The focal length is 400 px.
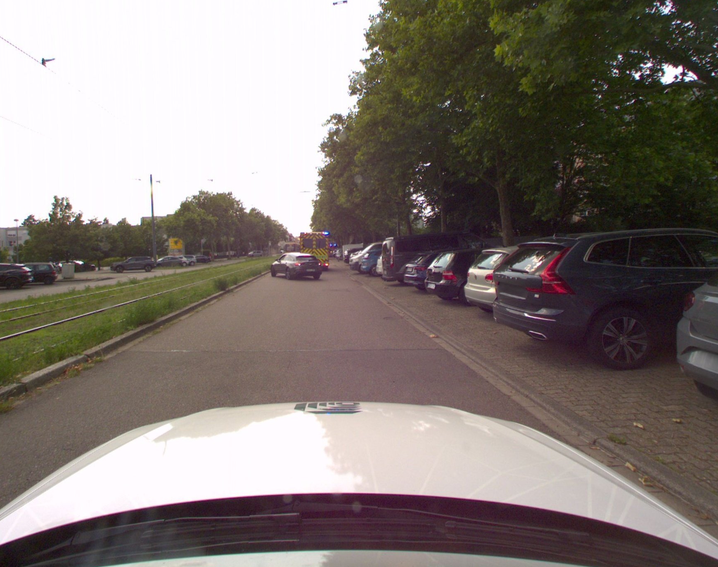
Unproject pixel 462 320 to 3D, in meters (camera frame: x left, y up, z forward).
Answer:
(-2.07, -0.74, 8.59)

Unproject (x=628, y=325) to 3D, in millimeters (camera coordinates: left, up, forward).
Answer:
(-3284, -495, 5349)

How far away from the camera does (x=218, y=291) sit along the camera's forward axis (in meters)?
13.7

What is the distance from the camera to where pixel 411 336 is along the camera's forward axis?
7.34 meters

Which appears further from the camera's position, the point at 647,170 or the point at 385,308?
the point at 647,170

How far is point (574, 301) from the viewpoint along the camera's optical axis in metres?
5.10

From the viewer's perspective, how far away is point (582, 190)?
24.8 meters

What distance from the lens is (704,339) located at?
3.55m

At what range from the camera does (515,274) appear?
18.7 ft

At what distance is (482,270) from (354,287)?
8.98 meters

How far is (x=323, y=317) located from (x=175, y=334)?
3317 millimetres

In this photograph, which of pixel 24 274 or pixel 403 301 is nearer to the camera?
pixel 403 301

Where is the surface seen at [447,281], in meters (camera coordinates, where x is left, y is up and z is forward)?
(-2.19, 0.07, 10.49)

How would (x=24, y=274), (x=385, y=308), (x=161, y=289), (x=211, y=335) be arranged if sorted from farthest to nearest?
(x=24, y=274)
(x=161, y=289)
(x=385, y=308)
(x=211, y=335)

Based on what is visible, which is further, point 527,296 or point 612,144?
point 612,144

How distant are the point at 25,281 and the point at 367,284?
20.3 metres

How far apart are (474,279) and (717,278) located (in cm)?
517

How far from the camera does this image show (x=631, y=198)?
2534 centimetres

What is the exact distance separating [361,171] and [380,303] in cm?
836

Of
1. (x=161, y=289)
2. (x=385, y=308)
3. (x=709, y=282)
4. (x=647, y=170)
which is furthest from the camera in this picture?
(x=647, y=170)

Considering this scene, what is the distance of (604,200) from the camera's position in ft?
84.5

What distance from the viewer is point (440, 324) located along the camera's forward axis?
8292 millimetres

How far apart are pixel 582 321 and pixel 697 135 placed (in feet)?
49.3
